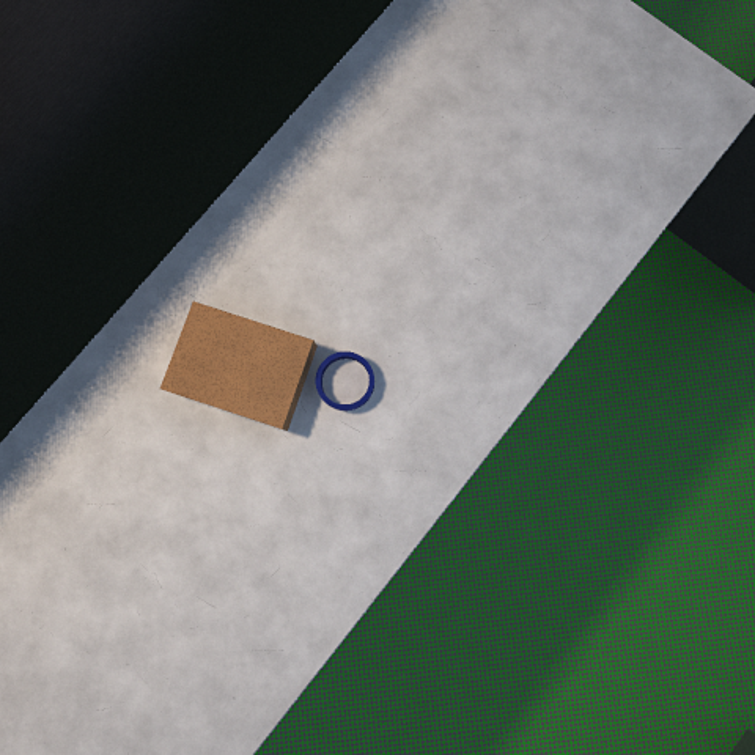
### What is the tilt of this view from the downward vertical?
8°

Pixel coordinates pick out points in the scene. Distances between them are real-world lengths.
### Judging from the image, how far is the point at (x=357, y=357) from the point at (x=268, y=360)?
5.4 inches

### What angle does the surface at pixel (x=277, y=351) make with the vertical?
90°

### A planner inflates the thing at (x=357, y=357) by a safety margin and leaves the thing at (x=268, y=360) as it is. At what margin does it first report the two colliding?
0.6 inches

